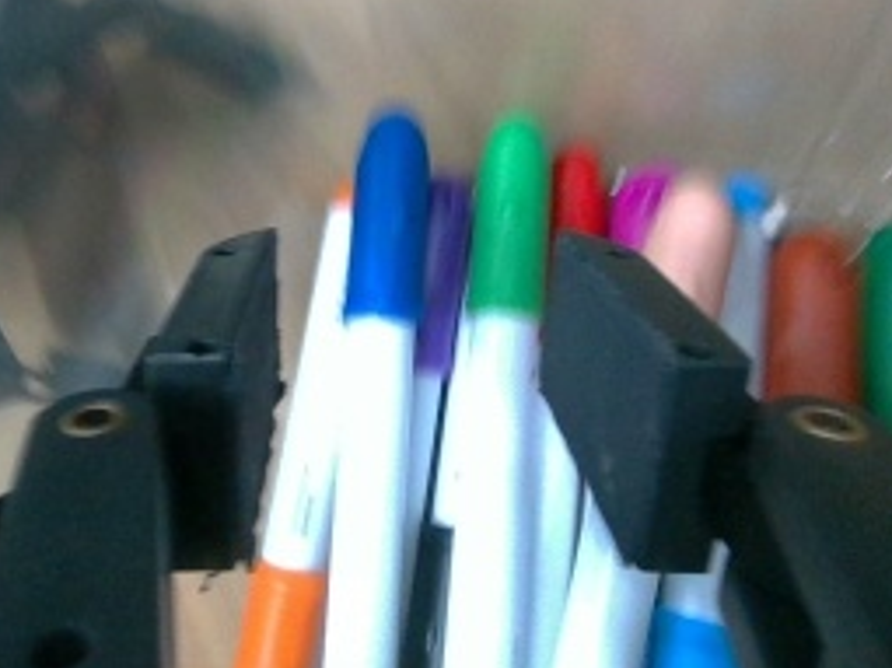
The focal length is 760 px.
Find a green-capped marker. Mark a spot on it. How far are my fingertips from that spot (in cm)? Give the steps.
Where the fingertips would meet: pixel (398, 306), depth ≈ 11.2 cm
Green-capped marker: pixel (512, 208), depth ≈ 16.5 cm
Forward = object depth - fingertip depth = 16.5 - 11.2 = 5.3 cm
Right of the fingertips ≈ 2.9 cm
Down from the fingertips ≈ -1.8 cm
Distance = √(forward² + right² + down²) = √(5.3² + 2.9² + (-1.8)²) = 6.3 cm
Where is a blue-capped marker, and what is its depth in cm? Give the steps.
Position in the image: (393, 176)
Edges: (349, 393), (412, 397)
Size in pixels = √((412 - 349)² + (397 - 393)²) = 63 px
Real size ≈ 1.3 cm
Depth = focal length · real size / size in pixels = 760 · 1.3 / 63 = 15.7 cm
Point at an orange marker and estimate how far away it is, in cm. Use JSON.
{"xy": [816, 274], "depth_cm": 15.0}
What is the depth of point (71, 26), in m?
0.23
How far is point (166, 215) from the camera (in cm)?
24.3
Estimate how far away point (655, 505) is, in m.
0.08
